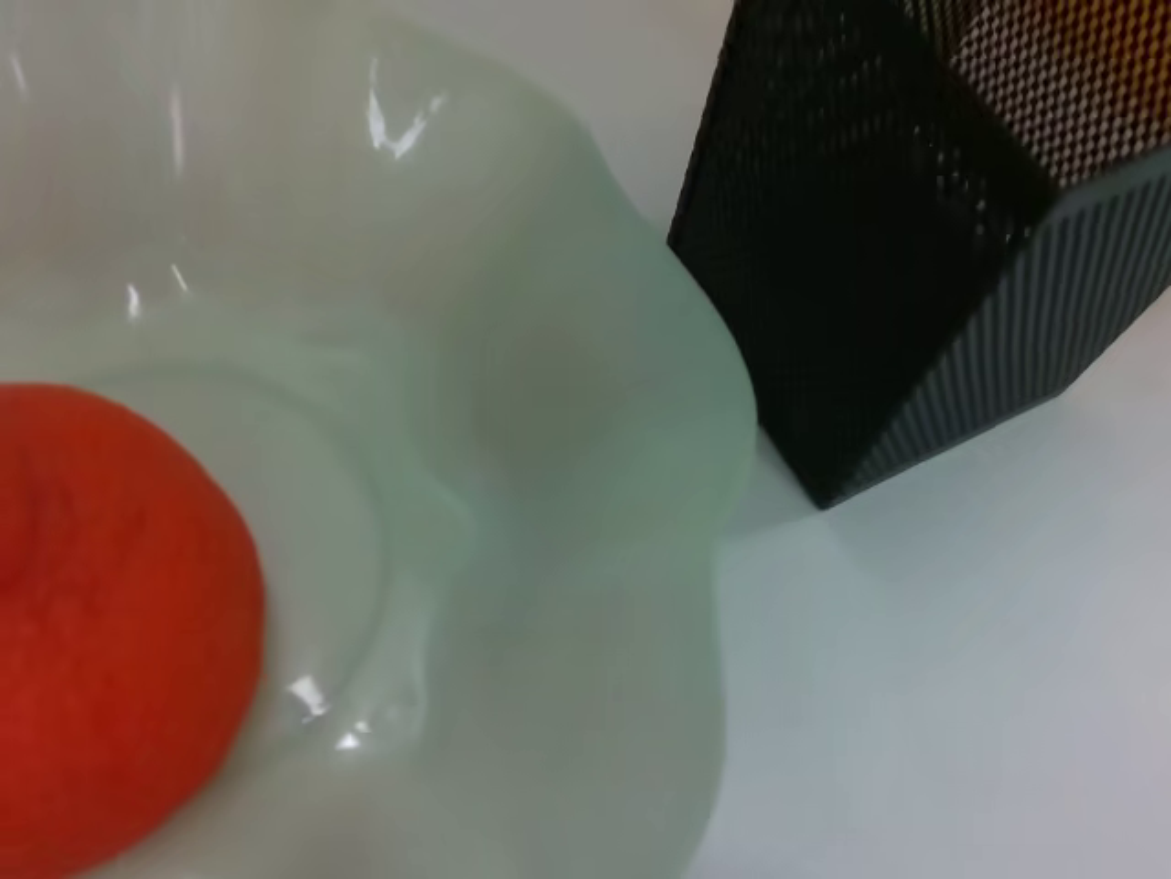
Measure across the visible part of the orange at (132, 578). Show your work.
Actual size ≈ 7.1 cm
Edges: (132, 412), (132, 843)
Size in pixels = 843 - 412 = 431 px
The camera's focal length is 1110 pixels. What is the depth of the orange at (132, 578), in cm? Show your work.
Depth = focal length · actual size / size in pixels = 1110 · 7.1 / 431 = 18.3 cm
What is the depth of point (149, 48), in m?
0.231
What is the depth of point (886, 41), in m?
0.166
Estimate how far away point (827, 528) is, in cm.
24.9
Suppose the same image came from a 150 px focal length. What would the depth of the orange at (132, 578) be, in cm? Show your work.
Depth = focal length · actual size / size in pixels = 150 · 7.1 / 431 = 2.5 cm
